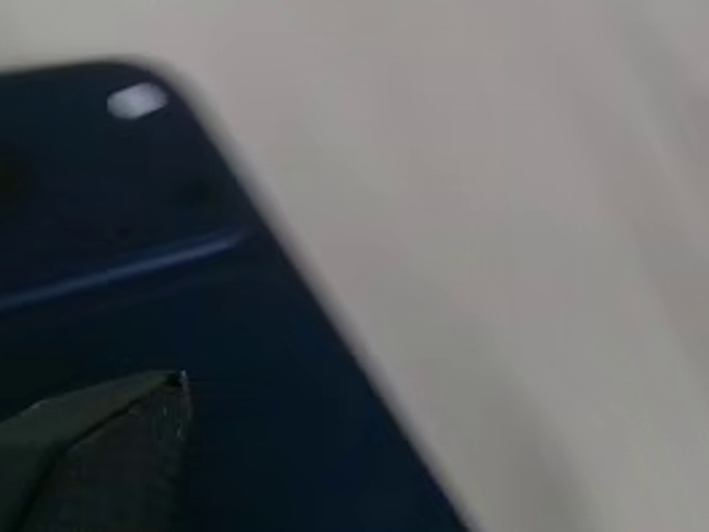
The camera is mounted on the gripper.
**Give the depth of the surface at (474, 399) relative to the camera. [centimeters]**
Roughly 18.2 centimeters

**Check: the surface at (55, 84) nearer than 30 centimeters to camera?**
Yes

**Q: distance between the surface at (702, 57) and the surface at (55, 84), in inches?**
Roughly 7.3 inches

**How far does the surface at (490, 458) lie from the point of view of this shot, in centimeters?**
Roughly 17.6 centimeters

